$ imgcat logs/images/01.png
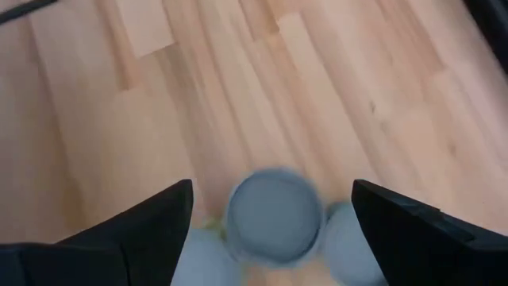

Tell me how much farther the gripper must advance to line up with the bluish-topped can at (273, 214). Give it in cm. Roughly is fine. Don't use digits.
Five centimetres
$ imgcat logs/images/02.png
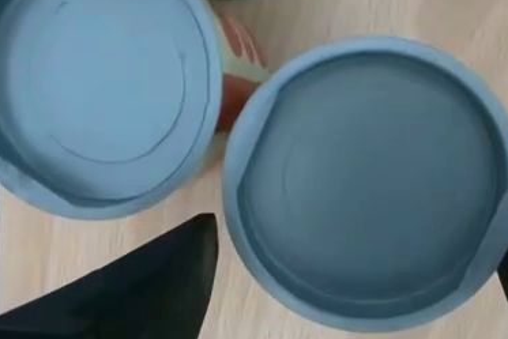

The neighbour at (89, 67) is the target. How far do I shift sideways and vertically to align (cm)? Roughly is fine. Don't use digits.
Left seven centimetres, up four centimetres
